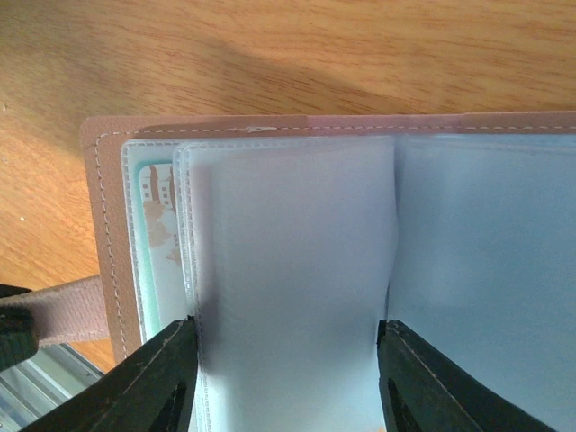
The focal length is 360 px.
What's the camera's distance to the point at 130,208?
~86 mm
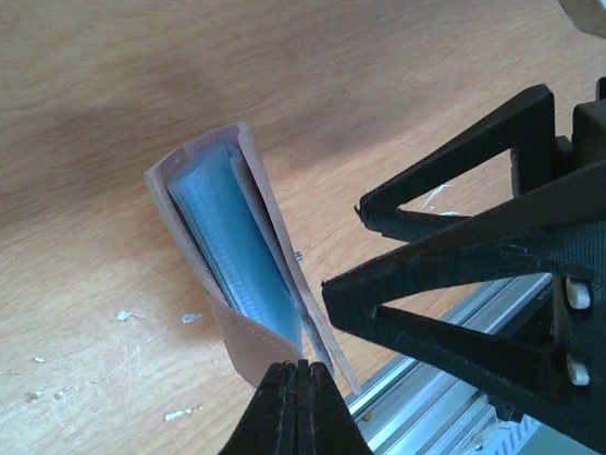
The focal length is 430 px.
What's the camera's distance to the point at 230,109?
~196 mm
